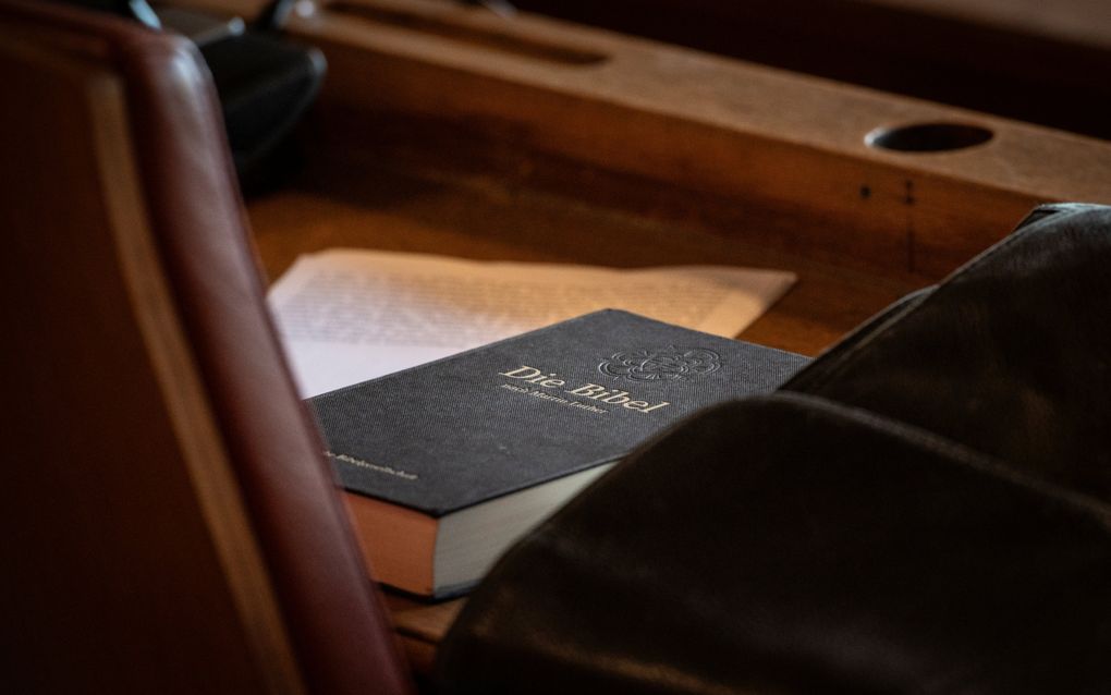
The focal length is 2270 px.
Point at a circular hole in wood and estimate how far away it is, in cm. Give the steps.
Pixel: (928, 137)
Opposite edges: (865, 139), (994, 134)
Span in the image = √((994 - 865)² + (139 - 134)²) = 129 px
Real span ≈ 8.1 cm
Distance from the camera = focal length × real span / span in the image = 2270 × 8.1 / 129 = 142.5 cm
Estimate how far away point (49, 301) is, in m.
0.874
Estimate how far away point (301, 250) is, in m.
1.458
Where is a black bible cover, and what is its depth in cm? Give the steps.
Pixel: (515, 430)
Opposite edges: (349, 500), (802, 357)
Span in the image = √((802 - 349)² + (500 - 357)²) = 475 px
Real span ≈ 22.3 cm
Distance from the camera = focal length × real span / span in the image = 2270 × 22.3 / 475 = 106.6 cm
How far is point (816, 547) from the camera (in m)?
0.925
